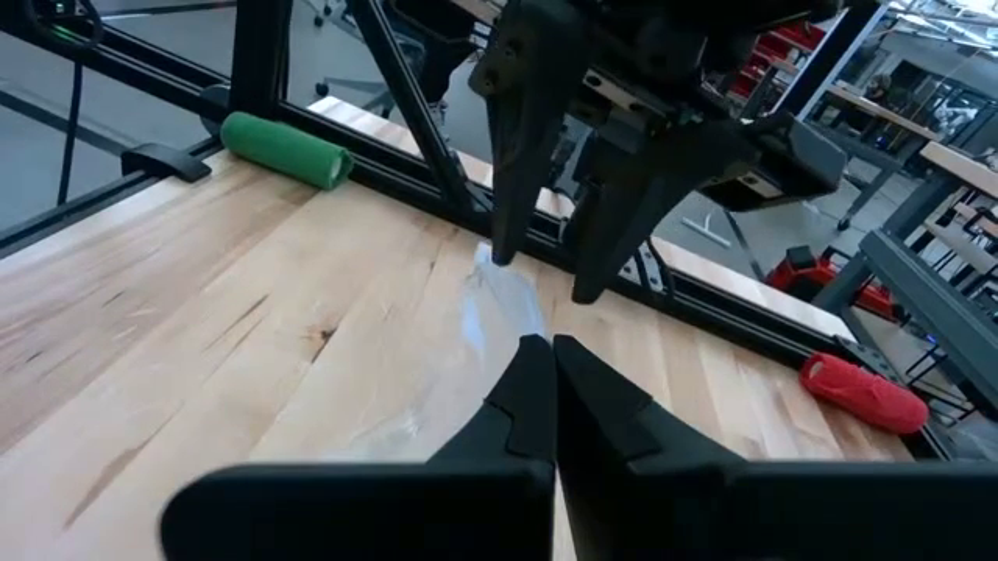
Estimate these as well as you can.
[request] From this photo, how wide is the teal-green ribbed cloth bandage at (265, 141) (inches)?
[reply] Roughly 1.6in.
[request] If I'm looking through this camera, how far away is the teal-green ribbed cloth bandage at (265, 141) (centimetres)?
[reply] It's roughly 45.8cm from the lens.
